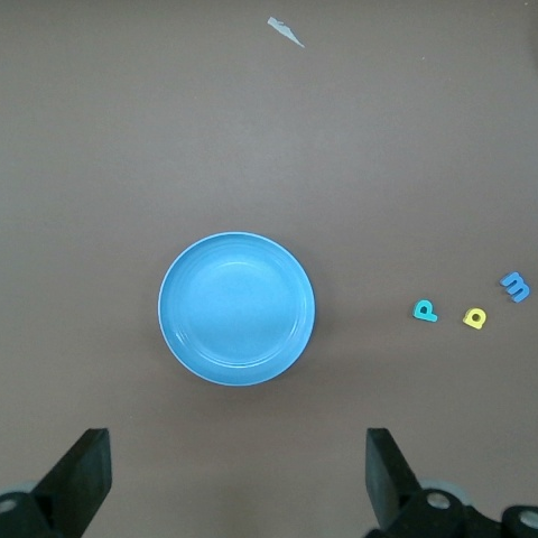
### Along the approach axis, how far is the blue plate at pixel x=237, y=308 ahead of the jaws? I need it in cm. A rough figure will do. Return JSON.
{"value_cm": 40}

